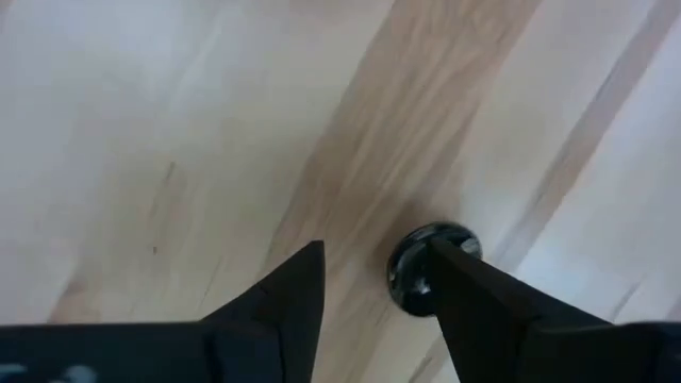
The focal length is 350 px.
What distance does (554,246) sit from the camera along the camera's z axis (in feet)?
0.514

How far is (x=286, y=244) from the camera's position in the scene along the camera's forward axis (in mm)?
126

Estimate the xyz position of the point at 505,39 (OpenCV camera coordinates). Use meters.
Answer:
(0.060, -0.058, 0.128)

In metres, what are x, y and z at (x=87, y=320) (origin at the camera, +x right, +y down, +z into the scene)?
(-0.087, 0.043, 0.116)

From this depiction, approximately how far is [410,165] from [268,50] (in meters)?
0.064

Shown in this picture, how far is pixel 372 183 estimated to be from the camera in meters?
0.129

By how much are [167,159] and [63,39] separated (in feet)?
0.137

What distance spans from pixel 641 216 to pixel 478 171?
0.096 metres

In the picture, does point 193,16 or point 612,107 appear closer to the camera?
point 193,16

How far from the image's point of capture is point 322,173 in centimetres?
12.3

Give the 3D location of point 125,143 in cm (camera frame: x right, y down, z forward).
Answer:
(-6.8, -1.6, 10.6)

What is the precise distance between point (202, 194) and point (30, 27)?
0.064 metres

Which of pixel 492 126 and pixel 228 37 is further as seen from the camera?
pixel 492 126

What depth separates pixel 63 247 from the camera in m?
0.109

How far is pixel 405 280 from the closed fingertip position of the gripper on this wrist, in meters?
0.024

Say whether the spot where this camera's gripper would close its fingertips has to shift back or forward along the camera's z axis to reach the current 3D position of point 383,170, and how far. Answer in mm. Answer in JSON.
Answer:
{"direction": "forward", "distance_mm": 19}

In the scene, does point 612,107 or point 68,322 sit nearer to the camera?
point 68,322

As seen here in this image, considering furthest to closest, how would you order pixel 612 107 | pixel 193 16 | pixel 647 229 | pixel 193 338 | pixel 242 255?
1. pixel 647 229
2. pixel 612 107
3. pixel 242 255
4. pixel 193 16
5. pixel 193 338

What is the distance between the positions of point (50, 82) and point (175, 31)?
3.8cm

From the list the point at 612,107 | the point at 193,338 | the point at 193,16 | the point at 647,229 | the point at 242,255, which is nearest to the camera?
the point at 193,338

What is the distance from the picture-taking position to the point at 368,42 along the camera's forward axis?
0.116 m

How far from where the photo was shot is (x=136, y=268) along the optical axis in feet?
0.380

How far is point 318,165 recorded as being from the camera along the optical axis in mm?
122

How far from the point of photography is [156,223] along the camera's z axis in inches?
4.49

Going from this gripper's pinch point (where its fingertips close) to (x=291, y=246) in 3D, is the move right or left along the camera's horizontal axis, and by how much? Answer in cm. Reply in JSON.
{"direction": "left", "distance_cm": 3.0}

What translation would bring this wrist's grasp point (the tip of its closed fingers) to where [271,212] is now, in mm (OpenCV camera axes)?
(-36, -13, 13)

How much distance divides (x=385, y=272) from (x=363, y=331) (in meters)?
0.027
